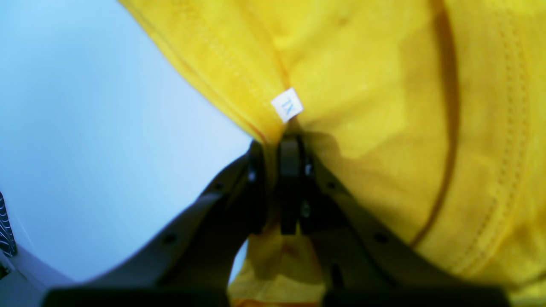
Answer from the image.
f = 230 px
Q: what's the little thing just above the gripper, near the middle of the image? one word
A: Tag
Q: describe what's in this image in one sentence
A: A dark gripper is up against a piece of stitched yellow fabric with a small white tag, over a pale surface.
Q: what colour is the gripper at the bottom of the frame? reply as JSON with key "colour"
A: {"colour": "black"}
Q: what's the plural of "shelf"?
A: The plural of "shelf" is "shelves".
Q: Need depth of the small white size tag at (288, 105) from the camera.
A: 11 centimeters
